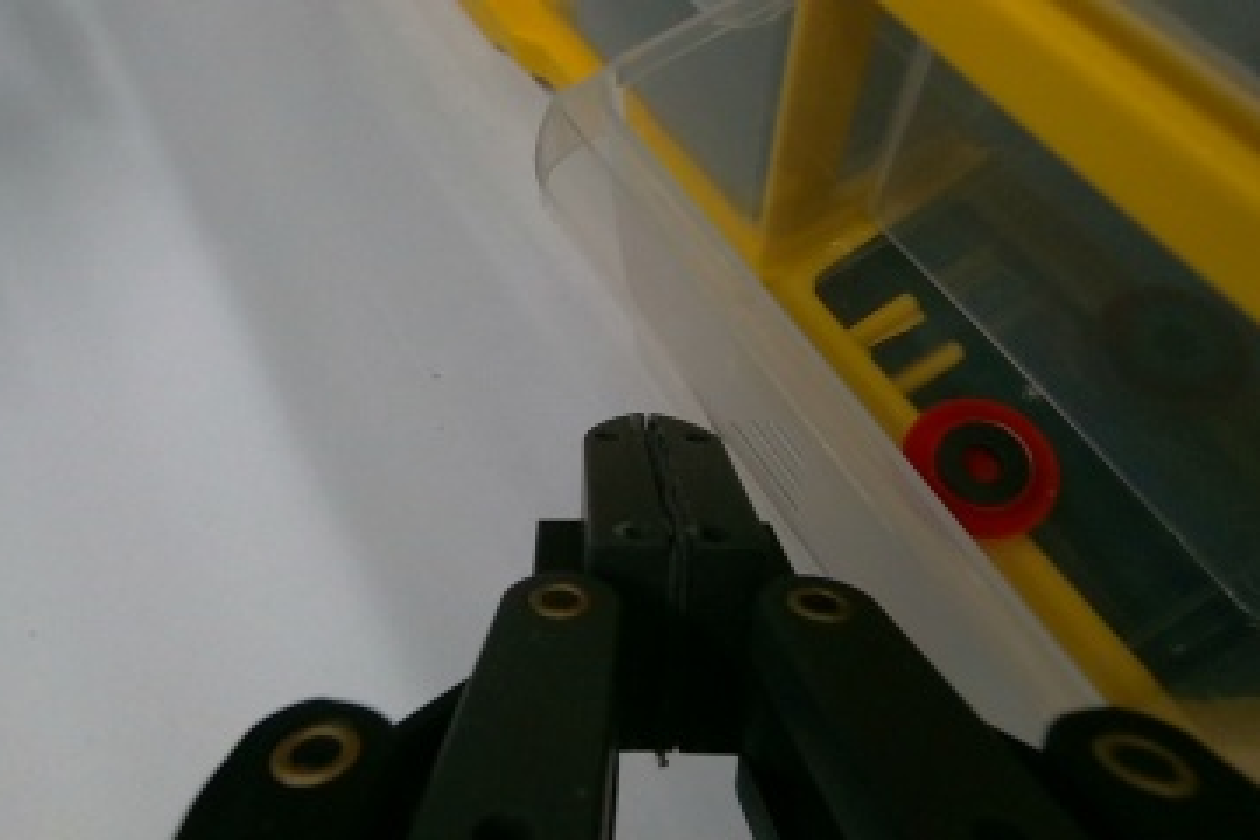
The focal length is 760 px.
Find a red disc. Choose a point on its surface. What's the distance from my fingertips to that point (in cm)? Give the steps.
Where the fingertips would meet: at (628, 478), depth ≈ 11.2 cm
Red disc: at (981, 453), depth ≈ 15.8 cm
Forward = object depth − fingertip depth = 15.8 − 11.2 = 4.6 cm
Right of the fingertips ≈ 7.8 cm
Down from the fingertips ≈ -0.2 cm
Distance = √(forward² + right² + down²) = √(4.6² + 7.8² + (-0.2)²) = 9.1 cm
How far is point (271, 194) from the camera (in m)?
0.247
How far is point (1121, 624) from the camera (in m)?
0.151
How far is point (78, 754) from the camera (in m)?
0.187
